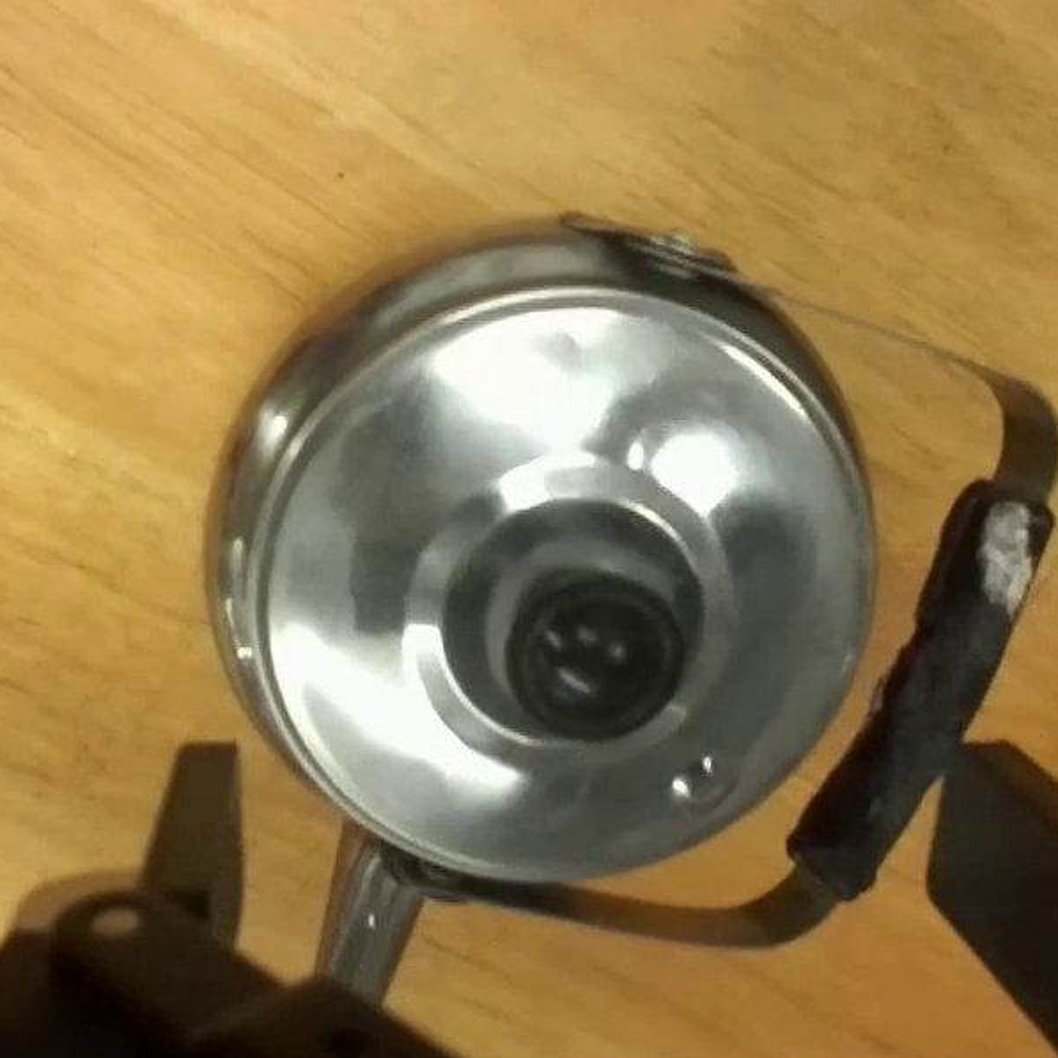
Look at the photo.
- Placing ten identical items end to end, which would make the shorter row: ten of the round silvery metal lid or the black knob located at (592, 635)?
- the black knob
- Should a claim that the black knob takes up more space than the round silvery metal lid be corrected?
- yes
